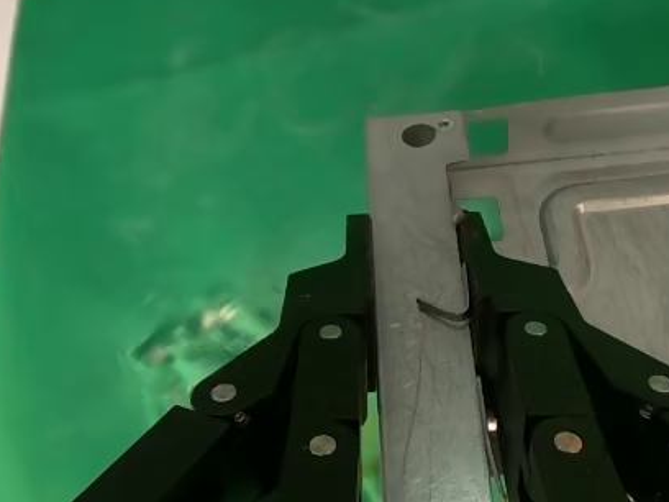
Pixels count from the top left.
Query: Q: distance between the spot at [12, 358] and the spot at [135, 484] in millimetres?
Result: 206
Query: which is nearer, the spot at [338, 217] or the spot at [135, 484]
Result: spot at [135, 484]
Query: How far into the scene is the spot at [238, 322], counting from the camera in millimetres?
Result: 246
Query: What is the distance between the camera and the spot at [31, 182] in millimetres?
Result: 296
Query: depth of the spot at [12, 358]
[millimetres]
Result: 276
